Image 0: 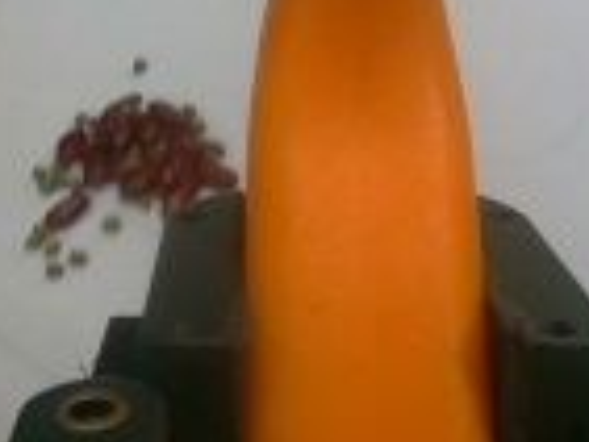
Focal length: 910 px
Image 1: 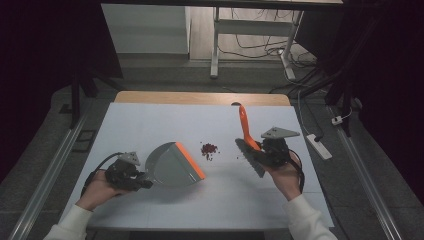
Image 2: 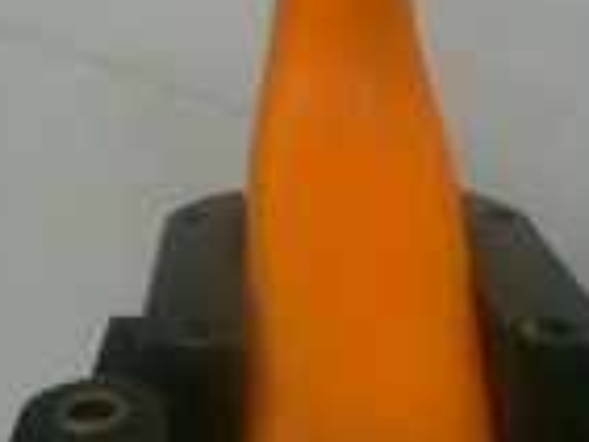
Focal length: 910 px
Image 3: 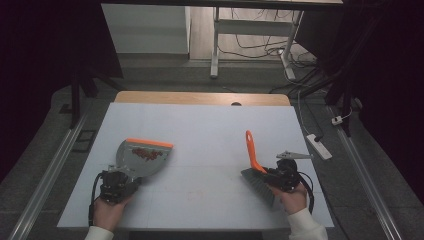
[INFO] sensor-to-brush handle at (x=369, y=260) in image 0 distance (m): 0.087
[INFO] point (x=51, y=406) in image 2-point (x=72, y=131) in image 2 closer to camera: point (x=51, y=406) in image 2
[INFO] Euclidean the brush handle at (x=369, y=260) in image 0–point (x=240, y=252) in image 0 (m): 0.015
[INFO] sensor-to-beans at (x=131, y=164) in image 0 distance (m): 0.280
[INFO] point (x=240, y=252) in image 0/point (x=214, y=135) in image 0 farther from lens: point (x=214, y=135) in image 0
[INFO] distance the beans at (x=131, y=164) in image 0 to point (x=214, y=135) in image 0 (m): 0.030
